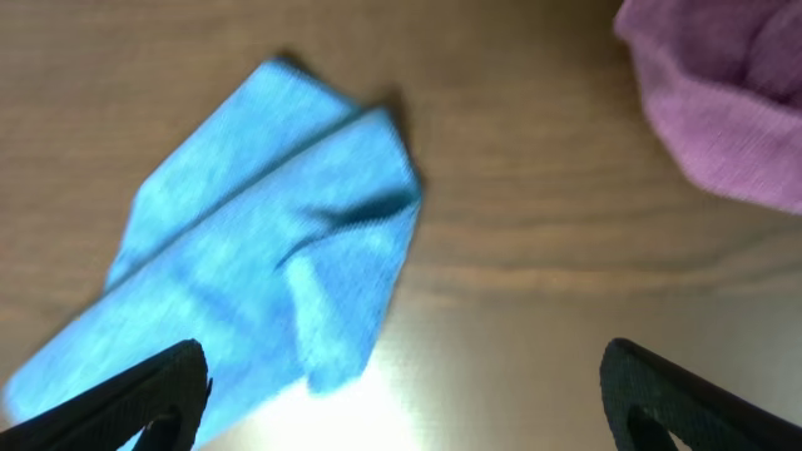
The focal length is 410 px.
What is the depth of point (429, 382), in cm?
25.8
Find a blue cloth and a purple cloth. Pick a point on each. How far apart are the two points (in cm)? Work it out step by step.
Blue cloth: pixel (260, 258), depth ≈ 25.0 cm
Purple cloth: pixel (717, 48), depth ≈ 19.6 cm
Gap across the image ≈ 26.3 cm
Depth gap = 25.0 - 19.6 = 5.4 cm
Straight-line distance = √(gap across the image² + depth gap²) = √(26.3² + 5.4²) = 26.8 cm
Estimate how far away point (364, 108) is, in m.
0.237
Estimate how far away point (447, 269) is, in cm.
24.8
